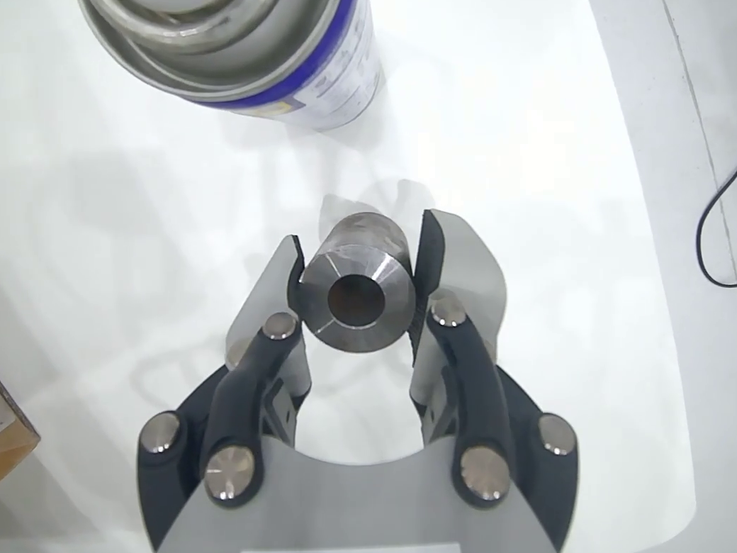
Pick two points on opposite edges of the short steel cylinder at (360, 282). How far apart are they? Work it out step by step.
Real size ≈ 3.2 cm
Opposite edges: (301, 282), (412, 282)
Size in pixels = 412 - 301 = 111 px
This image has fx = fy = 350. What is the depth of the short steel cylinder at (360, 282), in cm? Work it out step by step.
Depth = focal length × real size / size in pixels = 350 × 3.2 / 111 = 10.1 cm
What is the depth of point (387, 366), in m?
0.174
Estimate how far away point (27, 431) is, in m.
0.201
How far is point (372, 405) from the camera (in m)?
0.181
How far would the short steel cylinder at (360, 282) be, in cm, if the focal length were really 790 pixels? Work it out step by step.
Depth = focal length × real size / size in pixels = 790 × 3.2 / 111 = 22.8 cm
